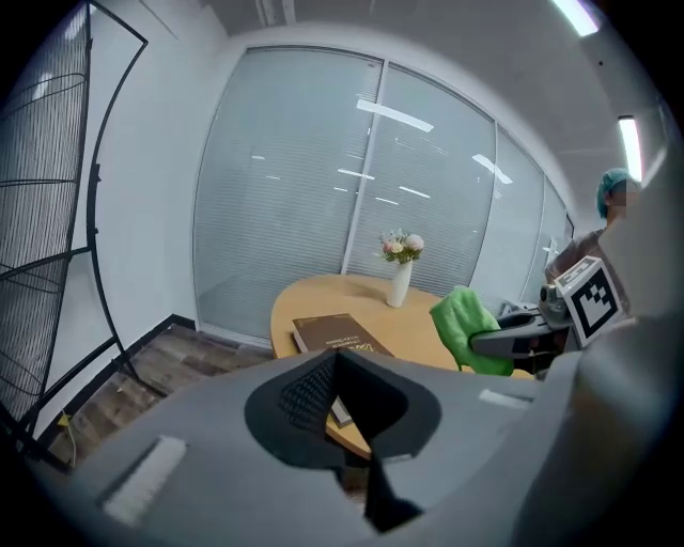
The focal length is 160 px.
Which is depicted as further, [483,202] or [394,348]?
[483,202]

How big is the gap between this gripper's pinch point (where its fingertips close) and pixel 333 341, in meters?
0.193

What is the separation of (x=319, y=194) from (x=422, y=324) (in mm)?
846

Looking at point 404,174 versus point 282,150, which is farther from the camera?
point 404,174

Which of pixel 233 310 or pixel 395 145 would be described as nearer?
pixel 395 145

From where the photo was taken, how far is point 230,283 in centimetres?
97.5

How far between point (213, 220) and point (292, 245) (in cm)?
56.2

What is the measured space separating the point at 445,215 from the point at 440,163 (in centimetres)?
36.3

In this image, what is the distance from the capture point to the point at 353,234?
37.81 inches

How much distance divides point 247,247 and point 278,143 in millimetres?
668

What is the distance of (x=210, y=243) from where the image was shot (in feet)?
2.938

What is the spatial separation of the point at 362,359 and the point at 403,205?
1.051 metres

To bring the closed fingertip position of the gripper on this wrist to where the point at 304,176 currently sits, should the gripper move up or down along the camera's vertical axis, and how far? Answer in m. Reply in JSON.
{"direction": "up", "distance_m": 0.614}

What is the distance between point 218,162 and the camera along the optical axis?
76.9cm

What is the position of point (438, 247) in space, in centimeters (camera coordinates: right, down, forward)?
(70.2, -17.6, 102.5)

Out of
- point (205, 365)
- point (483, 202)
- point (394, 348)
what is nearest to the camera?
point (394, 348)

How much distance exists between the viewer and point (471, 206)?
964mm

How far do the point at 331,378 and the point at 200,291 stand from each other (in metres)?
1.342

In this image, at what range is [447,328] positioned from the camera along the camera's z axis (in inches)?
7.27

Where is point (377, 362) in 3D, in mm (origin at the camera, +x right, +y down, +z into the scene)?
(23, 53, 86)

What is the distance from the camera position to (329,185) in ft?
2.889

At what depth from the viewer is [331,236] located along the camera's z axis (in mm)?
959

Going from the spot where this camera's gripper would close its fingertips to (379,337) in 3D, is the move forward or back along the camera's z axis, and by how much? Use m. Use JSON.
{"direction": "forward", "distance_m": 0.294}

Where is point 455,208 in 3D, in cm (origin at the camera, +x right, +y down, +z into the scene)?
(83.4, -45.4, 96.3)

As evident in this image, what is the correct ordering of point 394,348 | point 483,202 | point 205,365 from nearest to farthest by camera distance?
point 394,348, point 205,365, point 483,202

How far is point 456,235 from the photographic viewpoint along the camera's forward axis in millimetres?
1013

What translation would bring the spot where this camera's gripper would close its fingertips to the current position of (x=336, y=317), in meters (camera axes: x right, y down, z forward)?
(-0.015, 0.054, 0.259)
